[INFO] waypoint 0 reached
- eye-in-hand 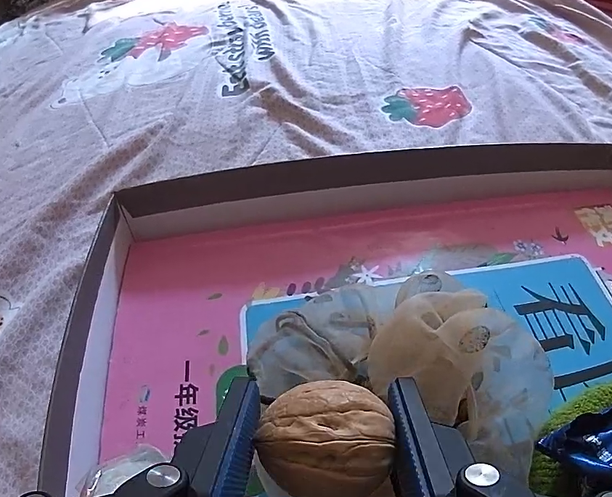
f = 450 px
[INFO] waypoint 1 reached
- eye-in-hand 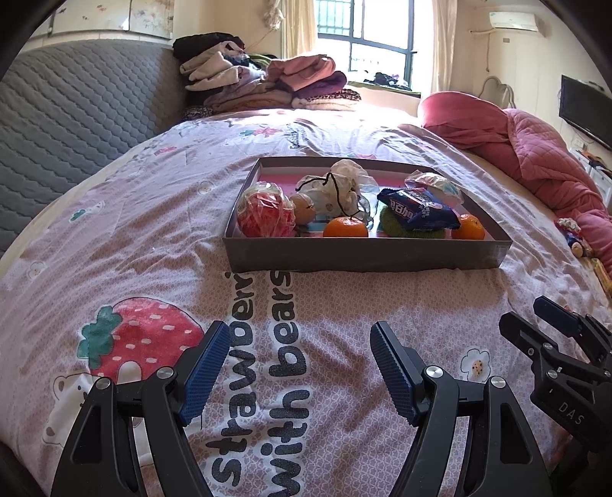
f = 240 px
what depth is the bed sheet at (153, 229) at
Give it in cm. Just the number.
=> 24.2
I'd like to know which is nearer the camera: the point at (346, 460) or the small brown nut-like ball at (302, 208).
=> point at (346, 460)
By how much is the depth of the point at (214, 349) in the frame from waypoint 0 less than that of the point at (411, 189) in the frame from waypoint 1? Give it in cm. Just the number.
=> 5.0
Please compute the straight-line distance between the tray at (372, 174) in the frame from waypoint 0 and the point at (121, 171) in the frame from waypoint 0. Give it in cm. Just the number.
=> 15.7
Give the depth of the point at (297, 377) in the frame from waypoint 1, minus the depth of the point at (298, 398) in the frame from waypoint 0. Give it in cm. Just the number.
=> 2.6
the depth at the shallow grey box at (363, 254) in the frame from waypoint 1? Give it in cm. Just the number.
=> 18.8
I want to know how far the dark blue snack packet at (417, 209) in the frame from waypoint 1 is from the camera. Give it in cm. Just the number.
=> 19.4
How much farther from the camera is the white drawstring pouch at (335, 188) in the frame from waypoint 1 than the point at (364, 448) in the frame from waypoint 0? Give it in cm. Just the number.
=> 14.2
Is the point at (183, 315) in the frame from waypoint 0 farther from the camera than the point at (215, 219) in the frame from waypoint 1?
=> nope
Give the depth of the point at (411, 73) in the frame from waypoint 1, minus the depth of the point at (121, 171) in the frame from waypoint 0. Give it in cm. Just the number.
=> 211.7
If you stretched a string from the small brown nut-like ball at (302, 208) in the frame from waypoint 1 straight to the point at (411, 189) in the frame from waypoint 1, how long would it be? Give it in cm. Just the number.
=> 11.9
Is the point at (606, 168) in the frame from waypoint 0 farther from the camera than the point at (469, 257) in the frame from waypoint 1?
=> yep
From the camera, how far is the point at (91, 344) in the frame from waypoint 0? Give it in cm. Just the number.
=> 16.1
